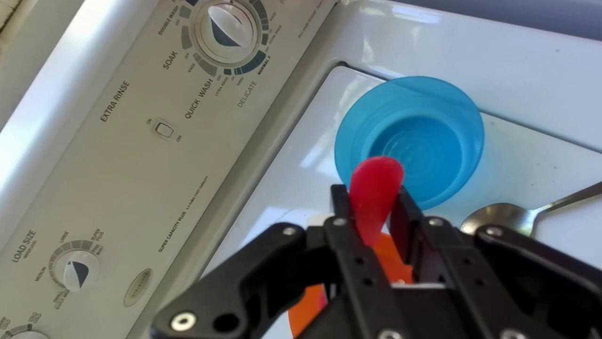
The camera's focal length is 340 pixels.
direct distance point 339,146–point 8,169 (mm):
314
lens-to-point 8,273 distance (mm):
334
viewer distance to point 8,169 (mm):
329
point 414,190 depth (mm):
306
point 339,146 distance from viewpoint (mm):
312
camera-to-point 436,198 distance (mm):
293
line length point 436,198 to point 384,66 (mm):
157
point 417,211 distance to camera (mm):
137
